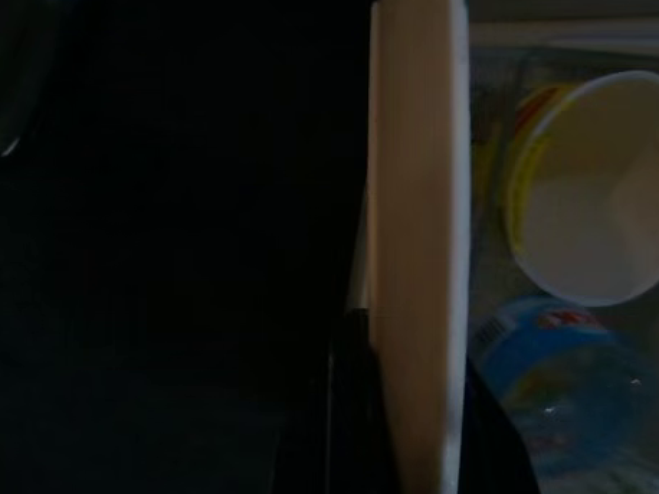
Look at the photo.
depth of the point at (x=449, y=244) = 64 millimetres.
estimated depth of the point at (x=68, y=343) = 609 millimetres.
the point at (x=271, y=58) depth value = 569 millimetres.
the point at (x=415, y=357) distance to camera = 72 millimetres.
